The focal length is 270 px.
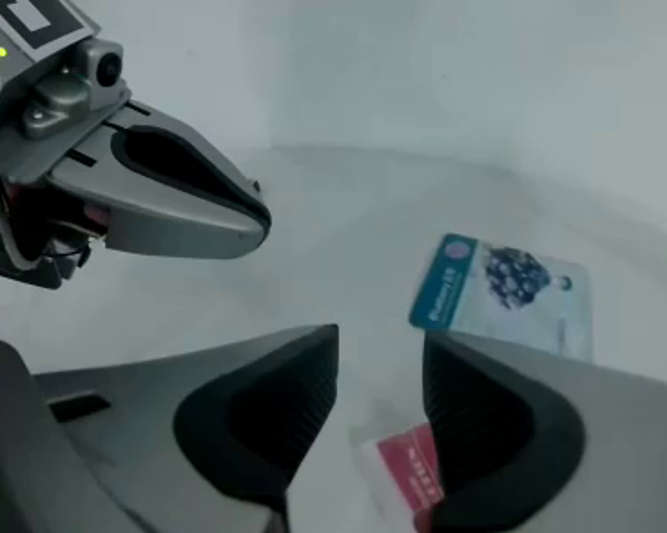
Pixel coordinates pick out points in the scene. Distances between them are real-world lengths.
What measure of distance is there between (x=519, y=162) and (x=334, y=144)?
30.9 centimetres

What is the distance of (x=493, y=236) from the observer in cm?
25.2

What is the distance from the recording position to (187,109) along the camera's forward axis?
0.538 m

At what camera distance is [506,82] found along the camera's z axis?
24.5 centimetres

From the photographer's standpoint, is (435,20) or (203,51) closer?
(435,20)

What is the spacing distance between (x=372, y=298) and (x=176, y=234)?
0.171 meters

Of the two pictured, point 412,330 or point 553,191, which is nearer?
point 412,330

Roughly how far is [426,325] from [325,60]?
1.269 feet

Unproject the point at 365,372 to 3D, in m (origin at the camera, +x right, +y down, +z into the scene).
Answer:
(0.022, 0.080, 0.208)

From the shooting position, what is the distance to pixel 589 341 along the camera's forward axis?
16.0cm

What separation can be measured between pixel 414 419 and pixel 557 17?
428 mm

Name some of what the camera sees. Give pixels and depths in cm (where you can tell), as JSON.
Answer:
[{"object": "sachet", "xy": [506, 289], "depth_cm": 20.9}, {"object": "red packet", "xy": [412, 466]}]

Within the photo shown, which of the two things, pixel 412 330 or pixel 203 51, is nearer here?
pixel 412 330

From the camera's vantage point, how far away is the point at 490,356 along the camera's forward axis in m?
0.078

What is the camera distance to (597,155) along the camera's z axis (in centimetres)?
23.9

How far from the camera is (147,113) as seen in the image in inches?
5.43

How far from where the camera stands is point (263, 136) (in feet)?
1.634

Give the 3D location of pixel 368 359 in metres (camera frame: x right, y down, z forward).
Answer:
(0.026, 0.072, 0.213)
